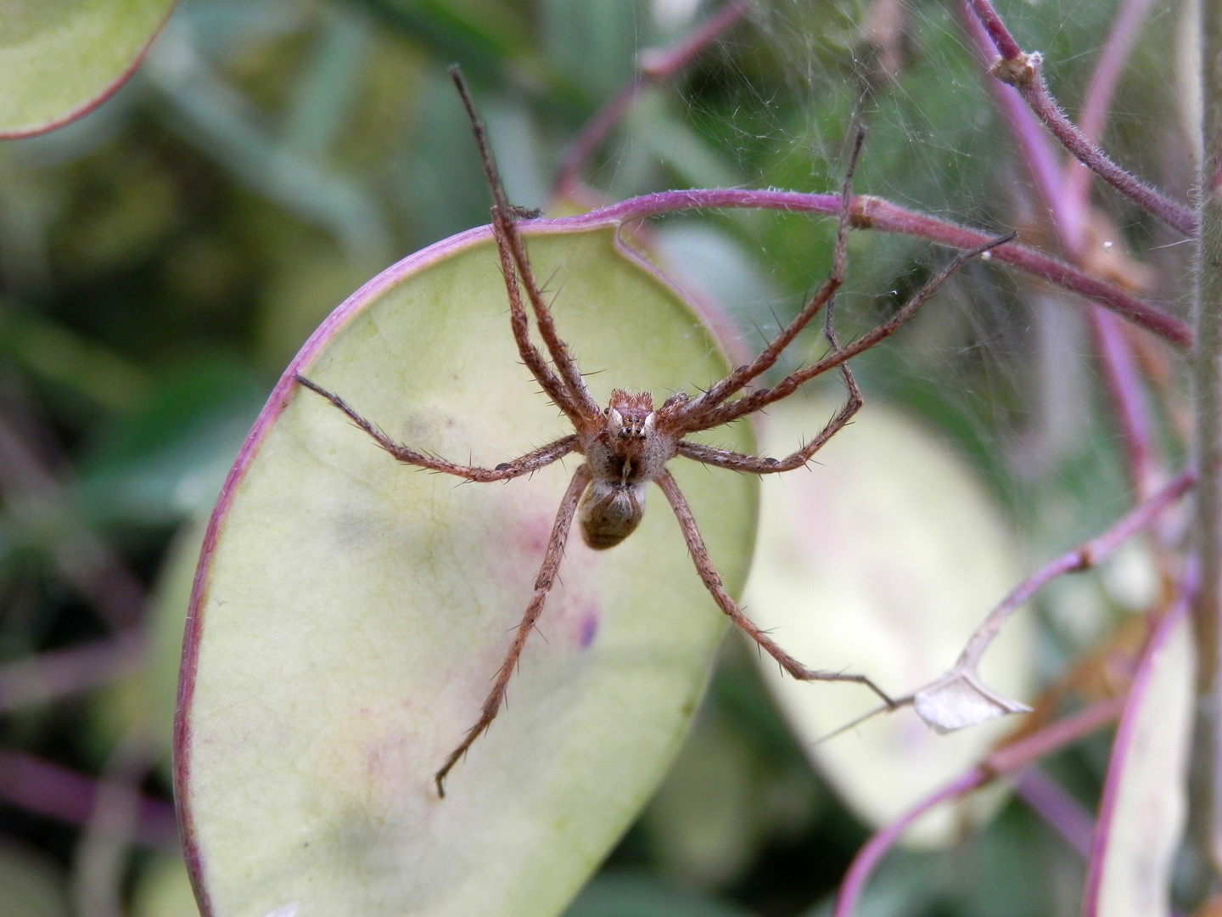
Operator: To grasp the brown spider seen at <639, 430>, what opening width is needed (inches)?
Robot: 1.8 inches
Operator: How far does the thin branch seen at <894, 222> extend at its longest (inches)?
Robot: 1.3 inches
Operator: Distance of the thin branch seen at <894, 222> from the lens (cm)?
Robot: 7.2 centimetres
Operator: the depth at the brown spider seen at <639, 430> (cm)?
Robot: 8.7 centimetres
